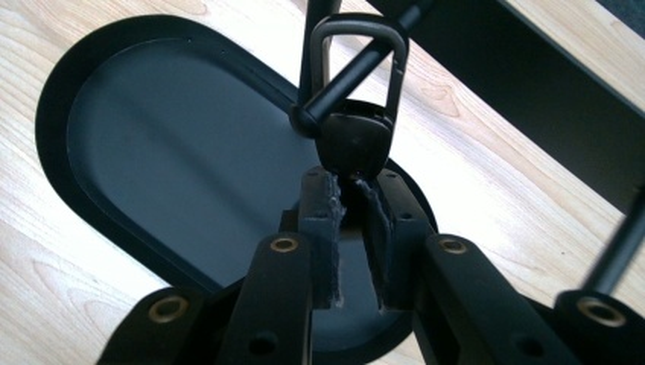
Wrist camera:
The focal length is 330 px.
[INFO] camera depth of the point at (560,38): 29.7 cm.
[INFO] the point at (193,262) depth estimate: 24.0 cm.
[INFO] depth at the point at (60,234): 23.3 cm.
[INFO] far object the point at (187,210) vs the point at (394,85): The point at (187,210).
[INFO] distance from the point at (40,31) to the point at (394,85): 29.6 cm.
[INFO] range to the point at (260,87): 25.5 cm.
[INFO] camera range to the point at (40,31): 24.6 cm.
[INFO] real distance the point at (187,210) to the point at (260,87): 10.8 cm.
